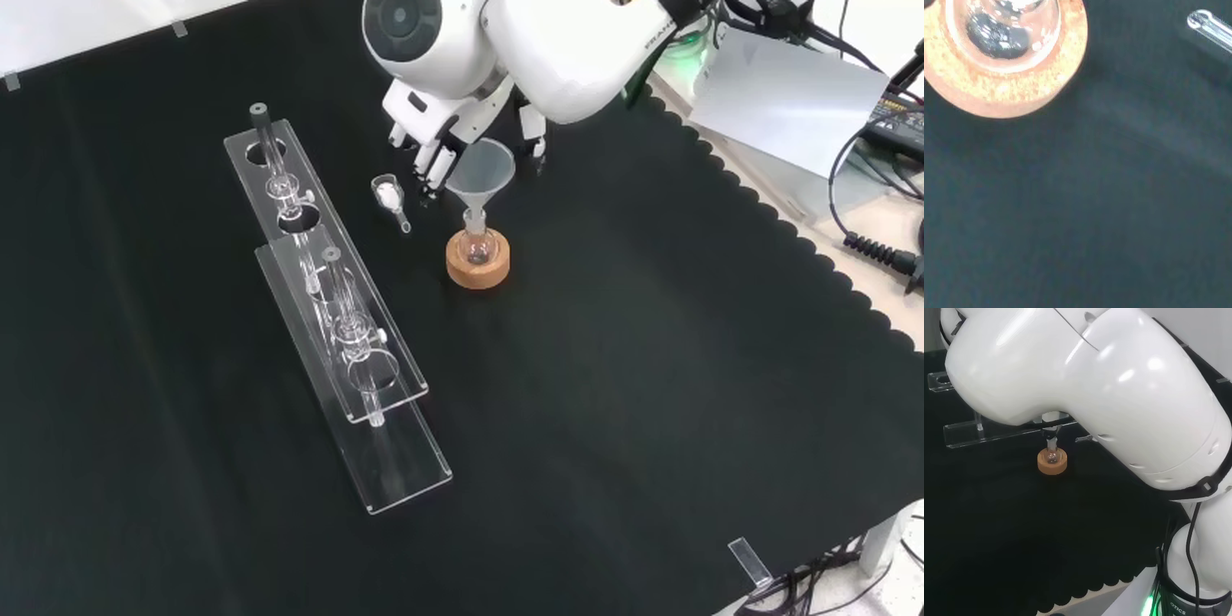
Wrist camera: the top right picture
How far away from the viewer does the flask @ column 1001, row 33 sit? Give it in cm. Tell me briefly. Somewhere near 24.4 centimetres.
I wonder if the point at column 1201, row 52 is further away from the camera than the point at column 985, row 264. yes
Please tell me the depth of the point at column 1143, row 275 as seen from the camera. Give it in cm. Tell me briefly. Looks like 27.9 centimetres.
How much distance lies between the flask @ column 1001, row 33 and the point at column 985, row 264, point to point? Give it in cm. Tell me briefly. It comes to 10.6 centimetres.
